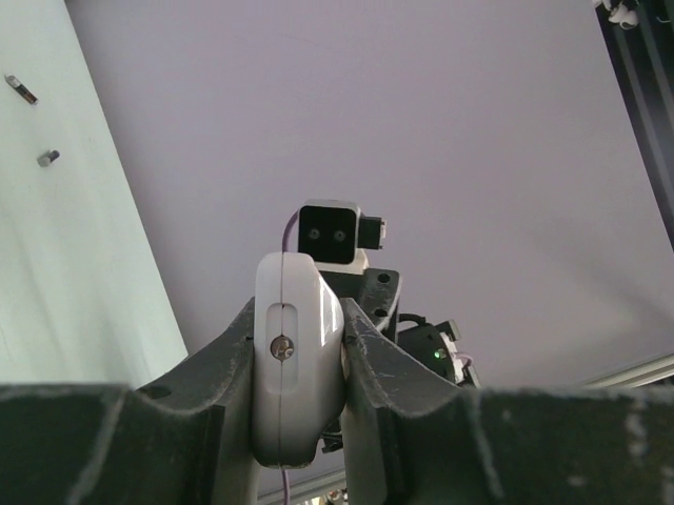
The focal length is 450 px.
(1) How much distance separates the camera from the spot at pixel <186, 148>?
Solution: 82.5 cm
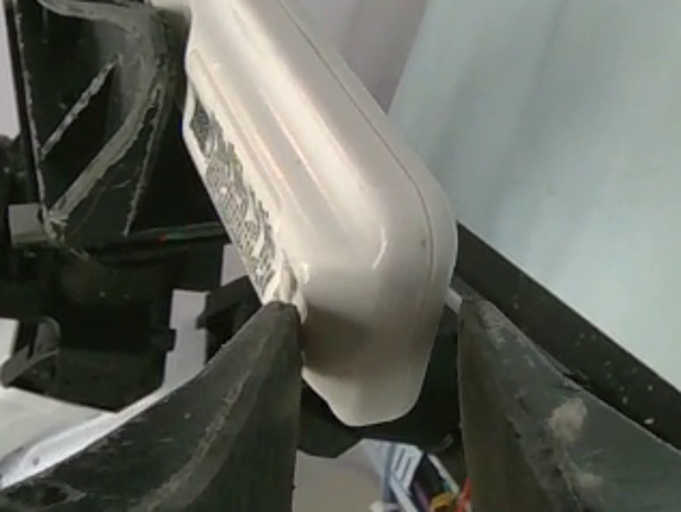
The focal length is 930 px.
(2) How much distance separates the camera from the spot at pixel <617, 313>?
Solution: 42.7 cm
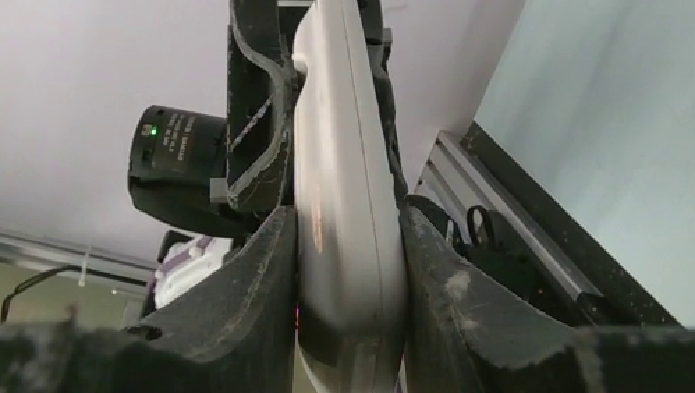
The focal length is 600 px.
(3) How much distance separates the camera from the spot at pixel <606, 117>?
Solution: 45.9 cm
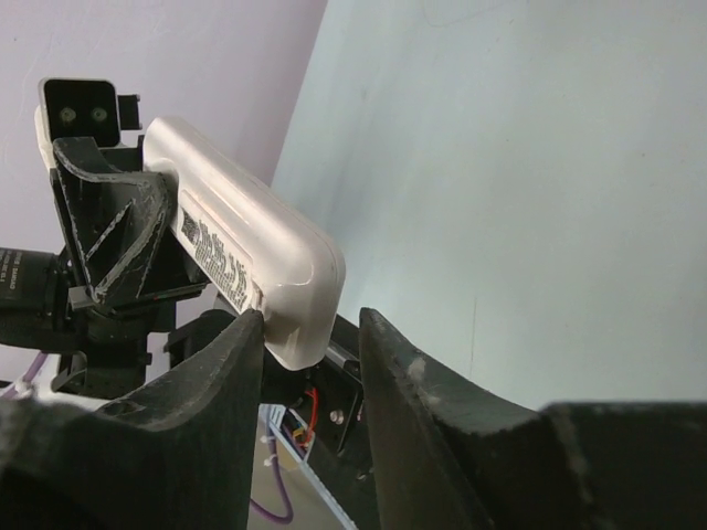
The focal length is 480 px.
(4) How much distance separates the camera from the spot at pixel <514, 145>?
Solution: 37.1 cm
